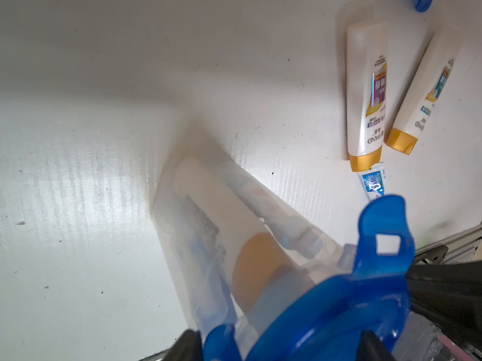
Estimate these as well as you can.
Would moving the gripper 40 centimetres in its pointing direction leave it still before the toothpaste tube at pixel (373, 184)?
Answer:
No.
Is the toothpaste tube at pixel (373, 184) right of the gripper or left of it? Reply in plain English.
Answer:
To bring the tool in line with the toothpaste tube at pixel (373, 184), nudge it right.
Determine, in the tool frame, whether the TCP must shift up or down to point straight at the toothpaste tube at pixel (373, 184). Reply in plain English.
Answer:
To aim directly at the toothpaste tube at pixel (373, 184), the end effector must shift, in its own frame, down.
